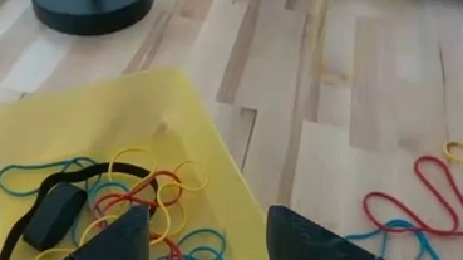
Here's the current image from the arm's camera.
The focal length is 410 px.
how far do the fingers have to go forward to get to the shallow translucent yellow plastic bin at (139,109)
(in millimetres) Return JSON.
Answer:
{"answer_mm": 257}
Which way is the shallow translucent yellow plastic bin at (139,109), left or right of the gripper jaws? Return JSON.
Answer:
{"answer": "left"}
